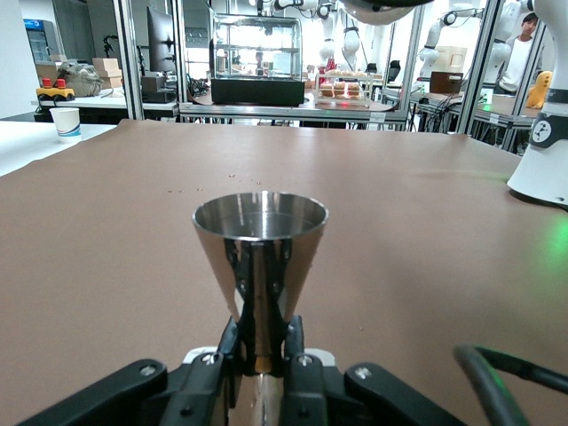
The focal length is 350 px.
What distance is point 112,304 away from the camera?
0.312 metres

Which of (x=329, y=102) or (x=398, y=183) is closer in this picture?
(x=398, y=183)

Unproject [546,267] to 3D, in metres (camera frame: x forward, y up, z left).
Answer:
(0.406, -0.061, -0.309)

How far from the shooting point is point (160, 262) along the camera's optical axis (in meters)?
0.380

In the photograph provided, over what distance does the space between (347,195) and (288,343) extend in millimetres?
487

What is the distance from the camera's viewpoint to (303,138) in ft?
3.460

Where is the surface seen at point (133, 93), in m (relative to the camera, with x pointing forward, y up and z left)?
(1.127, 0.406, 0.505)

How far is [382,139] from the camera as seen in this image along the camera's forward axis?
107.8cm

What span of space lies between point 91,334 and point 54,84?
192.5 centimetres

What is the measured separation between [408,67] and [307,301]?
1779 millimetres

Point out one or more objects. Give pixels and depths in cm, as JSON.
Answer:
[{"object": "jigger", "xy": [258, 256], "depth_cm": 10.0}]

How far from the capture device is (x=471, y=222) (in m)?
0.519

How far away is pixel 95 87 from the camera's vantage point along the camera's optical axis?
6.356 feet

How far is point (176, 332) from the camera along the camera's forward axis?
28.4cm

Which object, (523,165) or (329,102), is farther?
(329,102)

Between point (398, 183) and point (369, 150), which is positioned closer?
point (398, 183)

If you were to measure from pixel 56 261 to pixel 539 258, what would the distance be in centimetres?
56.8

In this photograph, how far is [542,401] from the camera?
0.239 m
